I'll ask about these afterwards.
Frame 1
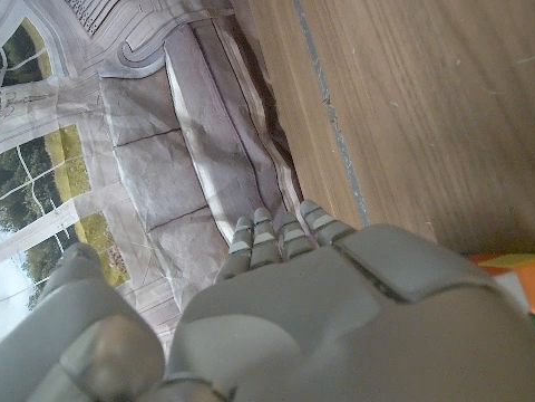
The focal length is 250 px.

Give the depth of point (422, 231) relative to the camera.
19.9 centimetres
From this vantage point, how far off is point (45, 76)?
57.2 centimetres
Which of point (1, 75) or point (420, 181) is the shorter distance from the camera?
point (420, 181)
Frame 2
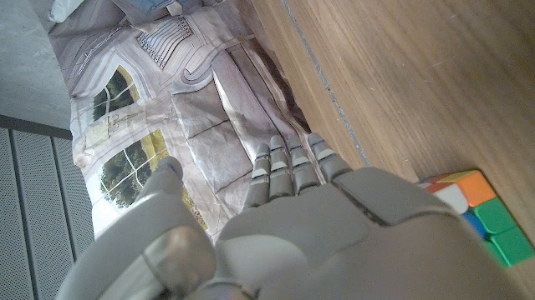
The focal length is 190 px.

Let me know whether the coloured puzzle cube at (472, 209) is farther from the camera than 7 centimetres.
yes
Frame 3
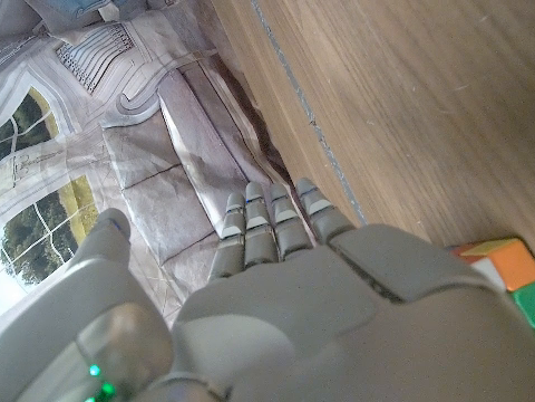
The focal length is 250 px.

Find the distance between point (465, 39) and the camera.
13.0 centimetres
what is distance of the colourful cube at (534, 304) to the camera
13.4 centimetres
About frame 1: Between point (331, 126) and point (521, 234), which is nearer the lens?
point (521, 234)
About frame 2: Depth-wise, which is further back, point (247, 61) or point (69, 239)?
point (69, 239)
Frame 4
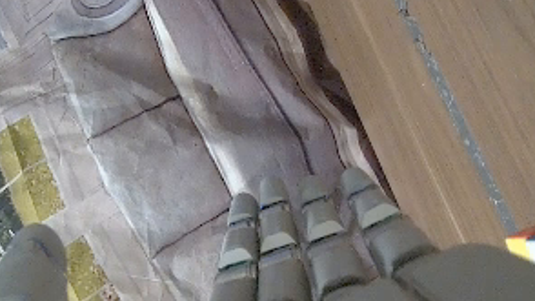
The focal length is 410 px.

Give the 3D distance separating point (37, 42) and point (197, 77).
28.0 centimetres
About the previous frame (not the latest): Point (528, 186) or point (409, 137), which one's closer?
point (528, 186)
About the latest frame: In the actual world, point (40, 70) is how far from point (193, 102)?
25.0 centimetres
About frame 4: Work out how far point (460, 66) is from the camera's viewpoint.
29.0 centimetres
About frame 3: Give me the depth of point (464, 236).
17.7 centimetres
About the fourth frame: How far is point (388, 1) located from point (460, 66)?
10.2 centimetres
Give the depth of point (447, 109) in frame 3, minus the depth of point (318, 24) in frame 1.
-12.9 centimetres
